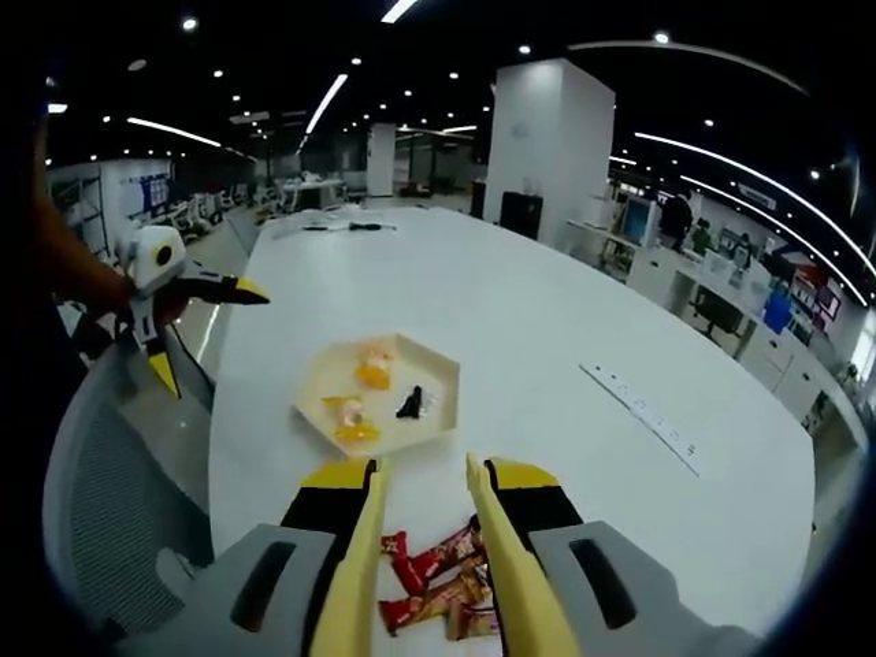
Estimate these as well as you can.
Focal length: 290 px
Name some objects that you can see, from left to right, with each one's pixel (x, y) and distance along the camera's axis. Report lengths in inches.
1. gray mesh chair: [245, 230], 38.1 in
2. beige hexagonal tray: [330, 372], 15.5 in
3. orange wrapped candy: [353, 426], 12.0 in
4. orange wrapped candy: [372, 371], 14.9 in
5. red candy bar: [415, 574], 7.2 in
6. white paper strip: [605, 379], 17.1 in
7. white cabinet: [652, 274], 67.7 in

